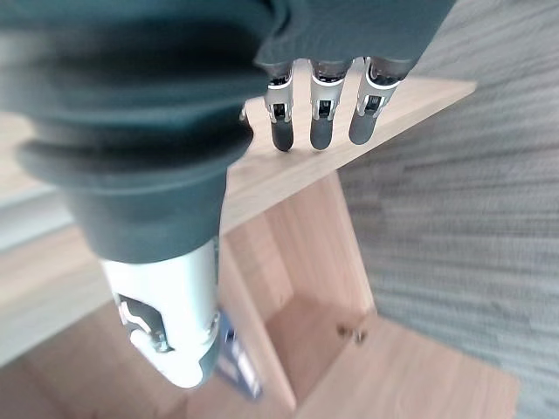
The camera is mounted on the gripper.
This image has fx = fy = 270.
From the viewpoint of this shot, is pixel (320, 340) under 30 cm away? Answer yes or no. no
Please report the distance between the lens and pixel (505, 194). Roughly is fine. 53 cm
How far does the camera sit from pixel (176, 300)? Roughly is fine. 7 cm
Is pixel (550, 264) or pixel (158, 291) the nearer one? pixel (158, 291)
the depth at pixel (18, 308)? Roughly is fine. 8 cm
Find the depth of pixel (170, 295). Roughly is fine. 7 cm
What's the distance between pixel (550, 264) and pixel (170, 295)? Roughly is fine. 76 cm
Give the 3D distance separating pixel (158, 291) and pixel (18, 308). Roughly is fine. 4 cm
